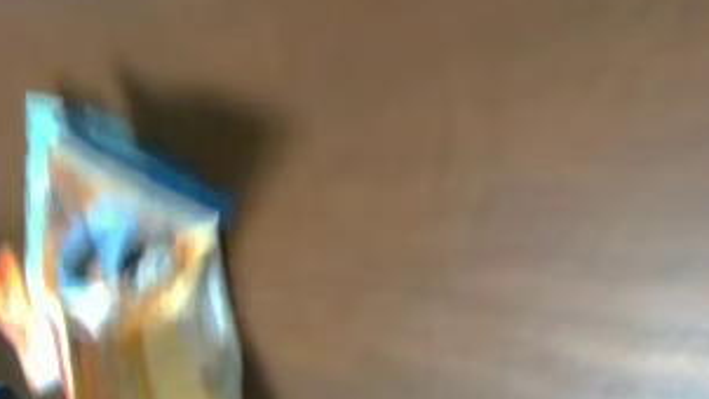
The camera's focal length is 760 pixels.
How far is the spot at pixel <397, 104> from where the picture was taken?
It's about 12.4 inches away.
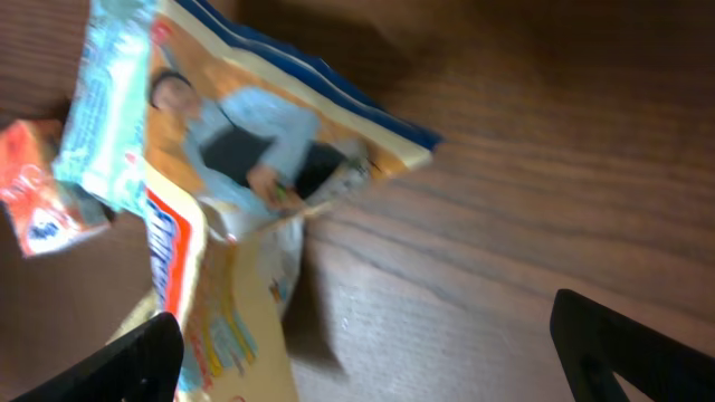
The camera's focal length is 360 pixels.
How far is the spot at pixel <444, 221> from where the picture was taken?
It's about 7.2 inches away.
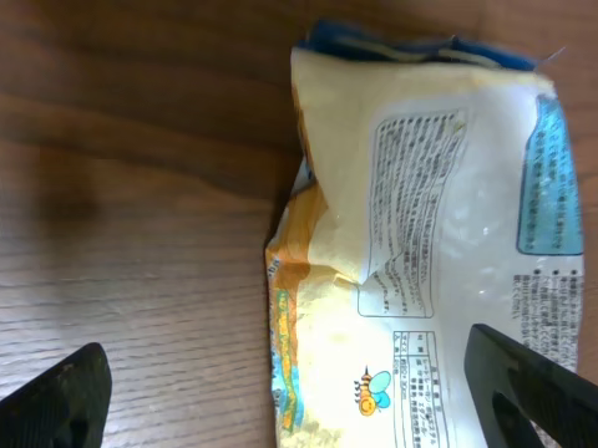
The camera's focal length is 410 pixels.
How far is the spot at pixel <319, 227> from where the picture was taken?
It's about 5.8 inches away.
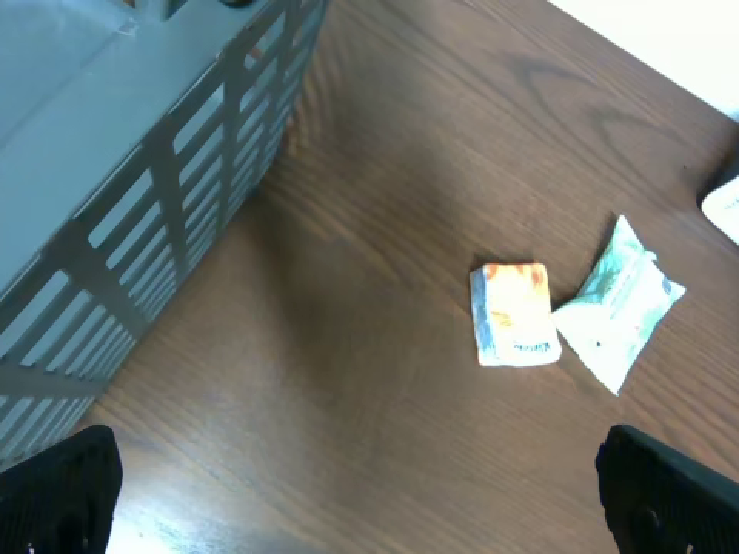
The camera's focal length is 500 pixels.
How far is the spot at pixel <411, 48> from where the picture was taken?
It's about 17.7 inches away.
